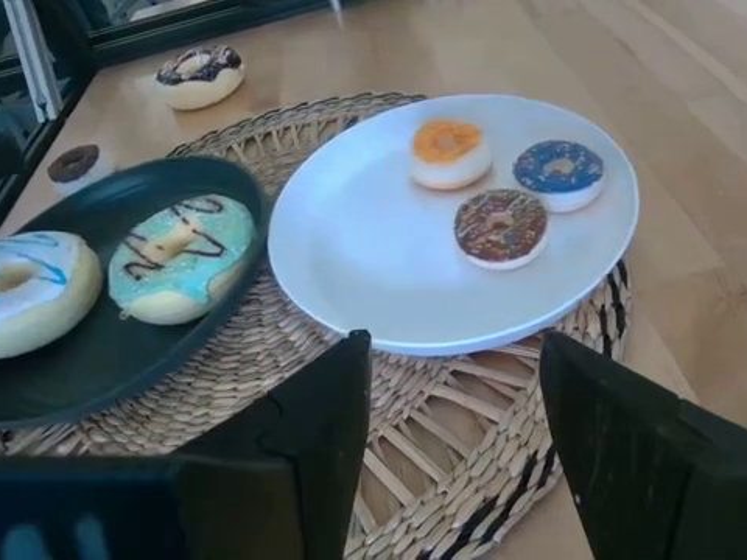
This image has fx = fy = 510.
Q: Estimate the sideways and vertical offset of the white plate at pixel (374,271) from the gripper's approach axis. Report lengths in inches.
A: 1.3 inches left, 1.4 inches down
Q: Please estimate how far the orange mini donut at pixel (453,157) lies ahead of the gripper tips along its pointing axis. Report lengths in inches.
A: 7.9 inches
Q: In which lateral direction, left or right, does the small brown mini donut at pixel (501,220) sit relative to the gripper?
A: Right
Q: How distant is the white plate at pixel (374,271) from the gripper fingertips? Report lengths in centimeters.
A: 16.8 centimeters
